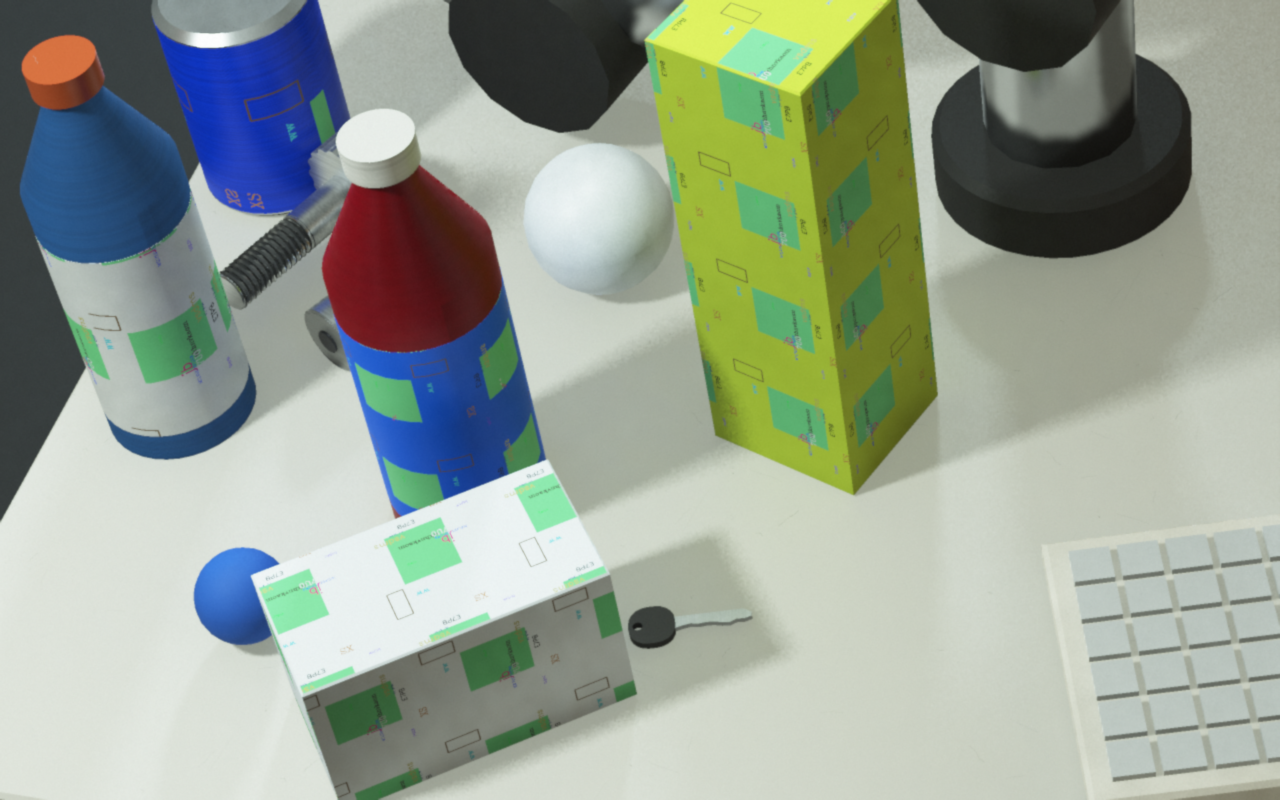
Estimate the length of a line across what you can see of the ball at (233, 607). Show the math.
Real span ≈ 3.9 cm
Opposite edges: (229, 643), (240, 547)
Span in the image = sqrt((240 - 229)^2 + (643 - 547)^2) = 97 px
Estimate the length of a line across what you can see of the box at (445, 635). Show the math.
Real span ≈ 12.6 cm
Opposite edges: (294, 695), (608, 572)
Span in the image = sqrt((608 - 294)^2 + (695 - 572)^2) = 337 px
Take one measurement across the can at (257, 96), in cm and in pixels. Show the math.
Real span ≈ 7.3 cm
Opposite edges: (185, 116), (338, 74)
Span in the image = sqrt((338 - 185)^2 + (116 - 74)^2) = 159 px
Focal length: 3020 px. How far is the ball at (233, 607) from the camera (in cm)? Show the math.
Depth = focal length * real span / span in the image = 3020 * 3.9 / 97 = 121.4 cm
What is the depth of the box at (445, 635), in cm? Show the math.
Depth = focal length * real span / span in the image = 3020 * 12.6 / 337 = 112.9 cm
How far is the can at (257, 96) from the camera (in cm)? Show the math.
Depth = focal length * real span / span in the image = 3020 * 7.3 / 159 = 138.7 cm
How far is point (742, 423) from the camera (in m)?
1.260
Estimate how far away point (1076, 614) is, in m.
1.168
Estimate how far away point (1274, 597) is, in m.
1.161
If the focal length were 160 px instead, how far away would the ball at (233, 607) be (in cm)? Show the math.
Depth = focal length * real span / span in the image = 160 * 3.9 / 97 = 6.4 cm
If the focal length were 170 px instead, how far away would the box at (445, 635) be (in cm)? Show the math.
Depth = focal length * real span / span in the image = 170 * 12.6 / 337 = 6.4 cm
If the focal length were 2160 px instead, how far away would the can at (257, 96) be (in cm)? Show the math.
Depth = focal length * real span / span in the image = 2160 * 7.3 / 159 = 99.2 cm
